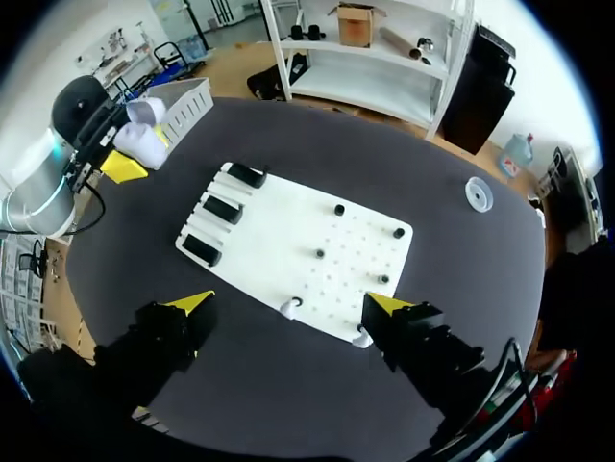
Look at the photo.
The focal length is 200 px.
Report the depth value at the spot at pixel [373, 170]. roughly 10.9 in
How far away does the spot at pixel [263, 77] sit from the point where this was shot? roughly 56.2 in
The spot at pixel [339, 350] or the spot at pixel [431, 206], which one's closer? the spot at pixel [339, 350]
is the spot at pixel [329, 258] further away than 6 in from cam yep
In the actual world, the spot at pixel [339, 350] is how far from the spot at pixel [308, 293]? roughly 3.1 in
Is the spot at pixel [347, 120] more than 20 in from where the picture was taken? nope
